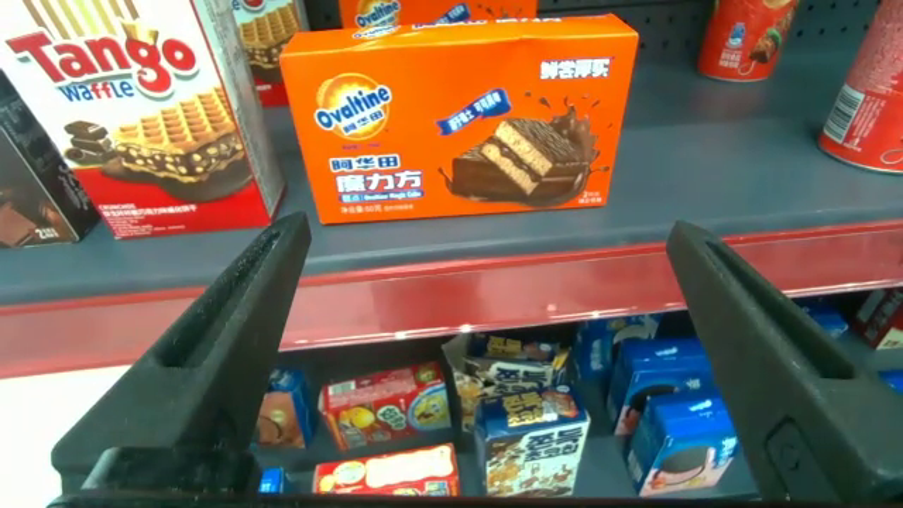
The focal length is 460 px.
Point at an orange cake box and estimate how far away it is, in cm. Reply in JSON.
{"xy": [459, 115], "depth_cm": 24.3}
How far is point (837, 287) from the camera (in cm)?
27.1
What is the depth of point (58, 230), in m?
0.268
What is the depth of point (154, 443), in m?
0.065
